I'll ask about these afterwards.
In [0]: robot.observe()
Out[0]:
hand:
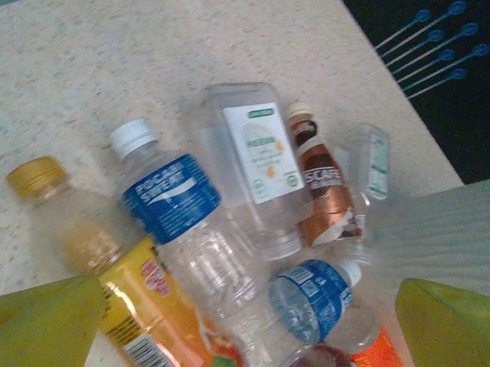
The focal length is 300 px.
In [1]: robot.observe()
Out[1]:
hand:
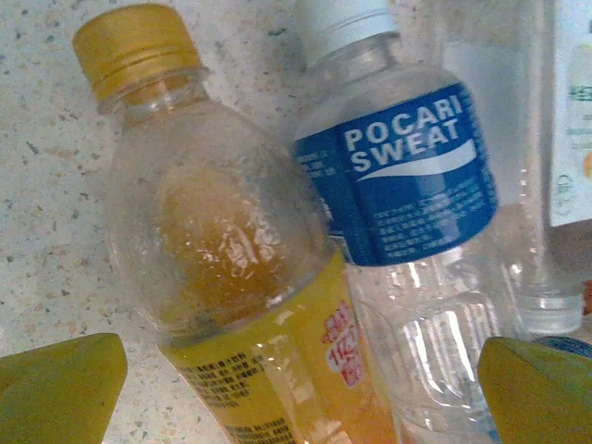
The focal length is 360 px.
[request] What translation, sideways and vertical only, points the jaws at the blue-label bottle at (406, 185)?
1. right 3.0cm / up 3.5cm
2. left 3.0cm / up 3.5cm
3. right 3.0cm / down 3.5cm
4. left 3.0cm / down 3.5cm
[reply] 1. right 3.0cm / up 3.5cm
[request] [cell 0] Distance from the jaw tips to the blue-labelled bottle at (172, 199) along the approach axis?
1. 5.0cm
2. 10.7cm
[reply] 2. 10.7cm
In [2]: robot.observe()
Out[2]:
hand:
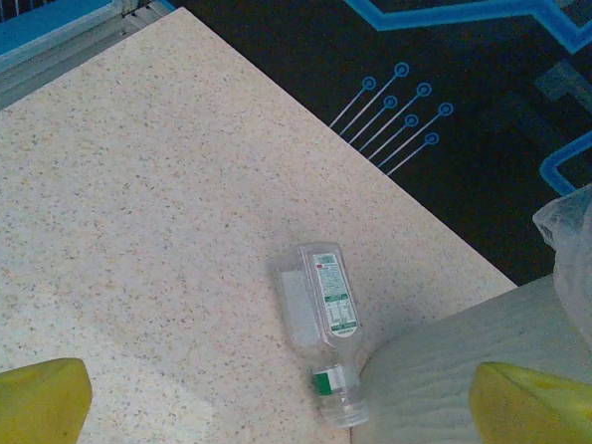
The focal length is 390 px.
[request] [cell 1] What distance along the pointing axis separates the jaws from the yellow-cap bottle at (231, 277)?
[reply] 0.7cm
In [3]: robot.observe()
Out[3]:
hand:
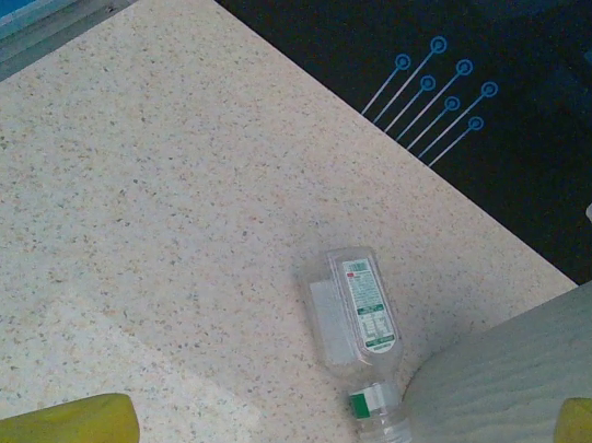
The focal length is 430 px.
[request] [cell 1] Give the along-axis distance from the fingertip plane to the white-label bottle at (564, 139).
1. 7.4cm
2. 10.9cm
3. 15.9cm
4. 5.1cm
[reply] 1. 7.4cm
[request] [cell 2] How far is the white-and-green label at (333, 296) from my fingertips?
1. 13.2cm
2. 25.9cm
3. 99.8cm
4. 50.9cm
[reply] 2. 25.9cm
